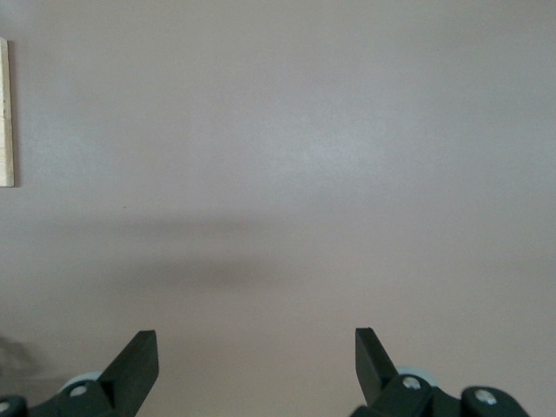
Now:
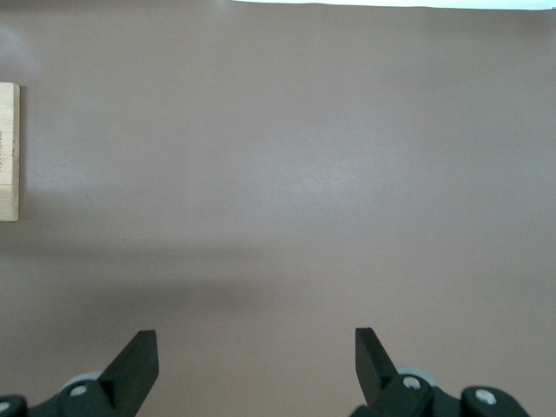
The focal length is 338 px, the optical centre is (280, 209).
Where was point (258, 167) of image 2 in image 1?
[264, 132]
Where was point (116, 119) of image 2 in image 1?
[113, 79]
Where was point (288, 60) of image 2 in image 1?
[297, 15]
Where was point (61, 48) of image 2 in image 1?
out of view
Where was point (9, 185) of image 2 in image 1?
[2, 149]
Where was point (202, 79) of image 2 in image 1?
[204, 35]
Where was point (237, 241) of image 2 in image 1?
[241, 209]
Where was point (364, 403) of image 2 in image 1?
on the gripper
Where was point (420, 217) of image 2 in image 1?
[433, 187]
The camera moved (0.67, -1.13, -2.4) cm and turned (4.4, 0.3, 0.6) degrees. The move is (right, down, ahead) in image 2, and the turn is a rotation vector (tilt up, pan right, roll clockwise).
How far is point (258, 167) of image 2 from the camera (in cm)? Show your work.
Match in image 1: (264, 132)
Lens distortion: small
Without the rotation = (264, 132) rotated by (-4.4, -0.3, -0.6) degrees = (262, 159)
Disparity in y = 159 - 167 = -8 px, too small to triangulate
Estimated depth ~ 59.7 cm
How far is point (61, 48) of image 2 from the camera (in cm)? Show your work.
Match in image 1: out of view, so can't triangulate
Estimated depth ~ 58.4 cm
